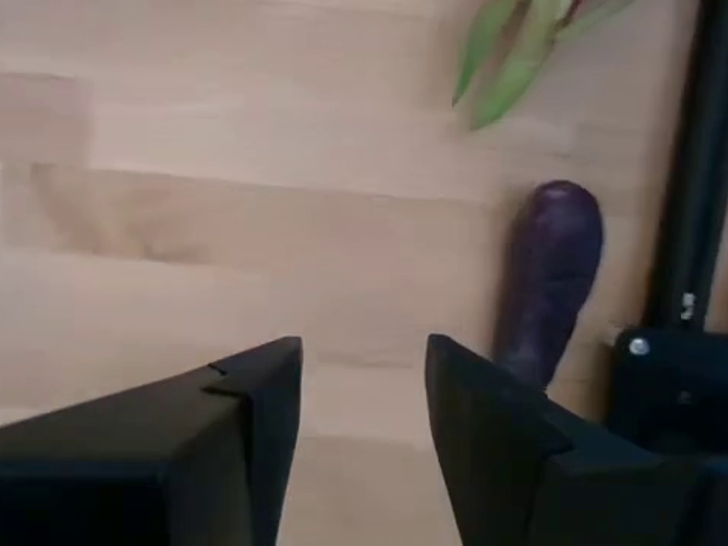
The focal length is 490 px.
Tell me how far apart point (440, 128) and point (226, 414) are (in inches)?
8.71

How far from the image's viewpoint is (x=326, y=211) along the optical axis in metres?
0.26

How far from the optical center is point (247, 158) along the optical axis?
0.827 feet

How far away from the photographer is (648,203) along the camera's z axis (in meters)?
0.27

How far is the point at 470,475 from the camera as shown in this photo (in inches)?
3.22

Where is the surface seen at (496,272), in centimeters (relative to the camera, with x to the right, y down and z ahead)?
(6.9, 0.0, 26.9)

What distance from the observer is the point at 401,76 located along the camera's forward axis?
0.824 feet

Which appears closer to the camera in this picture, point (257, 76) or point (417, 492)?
point (257, 76)

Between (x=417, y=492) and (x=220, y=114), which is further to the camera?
(x=417, y=492)

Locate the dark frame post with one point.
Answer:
(701,181)

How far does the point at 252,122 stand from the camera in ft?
0.82

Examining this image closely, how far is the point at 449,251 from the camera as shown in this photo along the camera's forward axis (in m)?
0.27

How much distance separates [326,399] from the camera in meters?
0.27

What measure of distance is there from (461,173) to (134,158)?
0.17m

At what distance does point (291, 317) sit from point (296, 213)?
5.7cm

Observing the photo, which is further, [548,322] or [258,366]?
[548,322]

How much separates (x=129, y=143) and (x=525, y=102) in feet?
0.67

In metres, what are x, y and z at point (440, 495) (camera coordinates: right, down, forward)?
(0.043, 0.127, 0.286)
